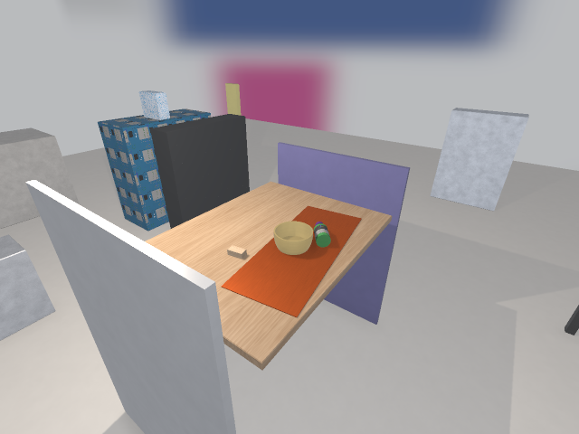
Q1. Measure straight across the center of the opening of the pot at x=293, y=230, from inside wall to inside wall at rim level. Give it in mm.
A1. 124

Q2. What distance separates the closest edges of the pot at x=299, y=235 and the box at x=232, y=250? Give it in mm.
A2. 99

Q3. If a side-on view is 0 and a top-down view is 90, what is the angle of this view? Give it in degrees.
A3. 28

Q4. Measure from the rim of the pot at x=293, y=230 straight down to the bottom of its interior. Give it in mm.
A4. 54

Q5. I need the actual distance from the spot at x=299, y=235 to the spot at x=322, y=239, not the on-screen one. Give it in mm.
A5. 97

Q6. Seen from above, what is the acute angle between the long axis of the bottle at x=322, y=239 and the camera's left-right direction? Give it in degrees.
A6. 88

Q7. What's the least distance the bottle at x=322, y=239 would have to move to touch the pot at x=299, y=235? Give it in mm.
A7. 13

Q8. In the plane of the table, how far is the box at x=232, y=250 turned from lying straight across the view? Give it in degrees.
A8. 26

